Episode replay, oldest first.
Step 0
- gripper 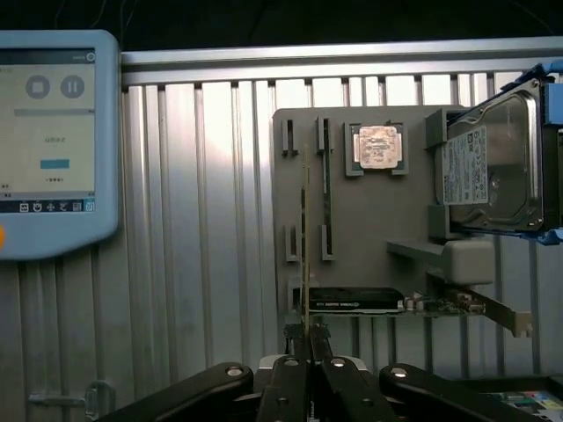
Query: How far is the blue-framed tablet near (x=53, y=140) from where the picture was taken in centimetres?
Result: 34.1 cm
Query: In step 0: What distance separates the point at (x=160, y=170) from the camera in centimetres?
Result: 37.4 cm
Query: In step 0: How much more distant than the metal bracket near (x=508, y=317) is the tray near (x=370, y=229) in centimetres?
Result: 10.8 cm
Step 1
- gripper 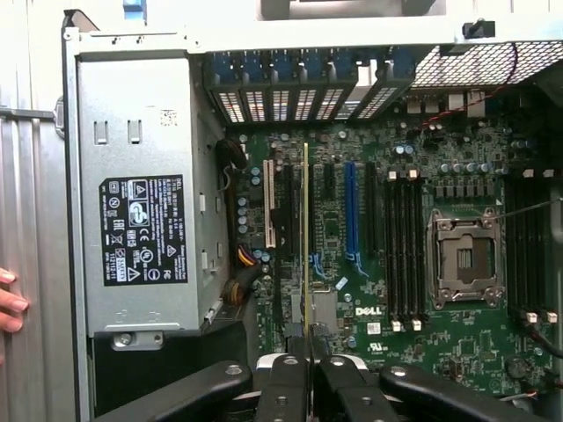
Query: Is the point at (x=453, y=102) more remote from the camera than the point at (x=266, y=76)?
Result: yes
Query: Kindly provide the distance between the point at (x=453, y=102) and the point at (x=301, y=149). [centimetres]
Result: 15.0 cm
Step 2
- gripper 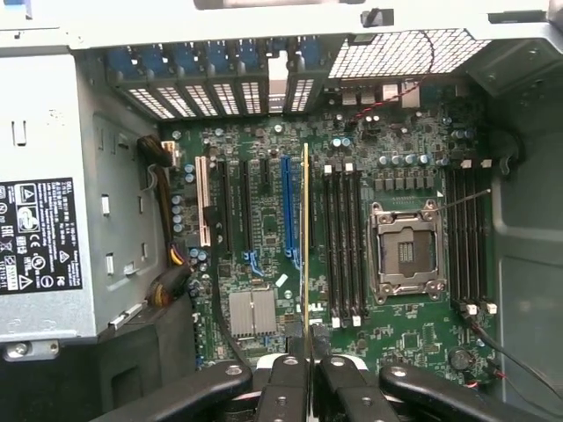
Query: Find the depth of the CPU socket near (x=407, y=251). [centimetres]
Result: 34.6 cm
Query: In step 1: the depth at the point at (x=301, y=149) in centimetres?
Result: 35.1 cm
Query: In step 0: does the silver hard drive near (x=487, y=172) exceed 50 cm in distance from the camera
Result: no
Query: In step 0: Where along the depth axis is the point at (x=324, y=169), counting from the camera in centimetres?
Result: 35.5 cm
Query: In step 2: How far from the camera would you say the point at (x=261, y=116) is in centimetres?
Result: 34.1 cm
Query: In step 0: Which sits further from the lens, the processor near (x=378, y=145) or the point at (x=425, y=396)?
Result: the processor near (x=378, y=145)
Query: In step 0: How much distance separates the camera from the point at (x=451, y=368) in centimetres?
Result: 37.4 cm
